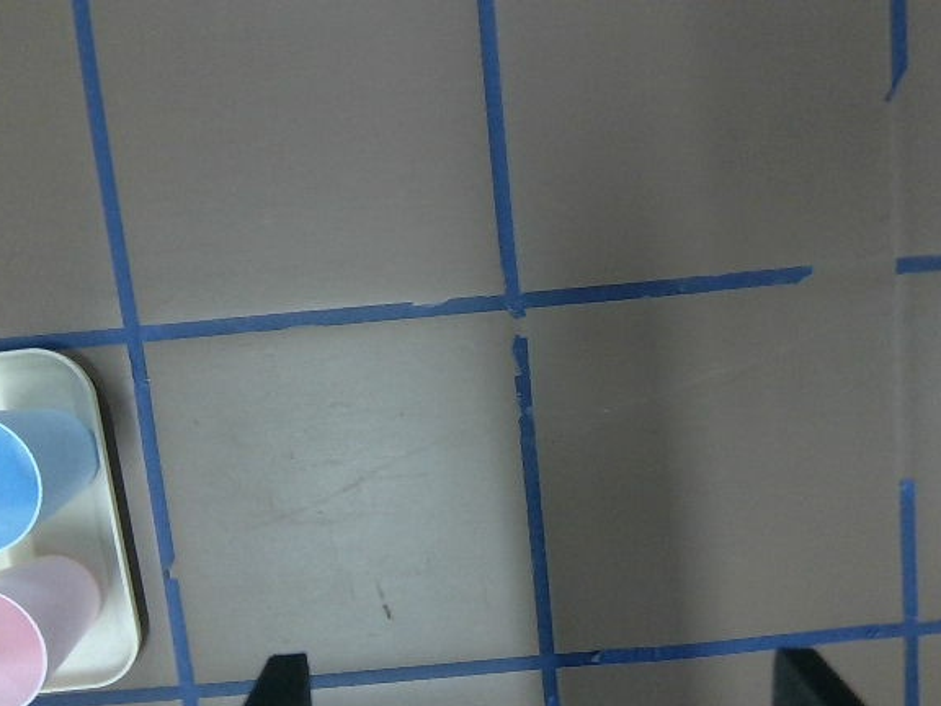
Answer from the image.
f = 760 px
Question: What's the distance to the pink cup seen at x=22, y=616 from the camera position? Roughly is fine. Tell me briefly.
Answer: The pink cup seen at x=22, y=616 sits about 434 mm away.

Question: How far ahead of your fingertips is the IKEA cup seen at x=36, y=445, counting only the way the gripper faces? Roughly is fine. Tell me briefly.
Answer: 253 mm ahead.

Question: Where does the IKEA cup seen at x=36, y=445 sit laterally compared with the fingertips? Roughly is fine. Tell me briefly.
Answer: Just about 256 mm to the left.

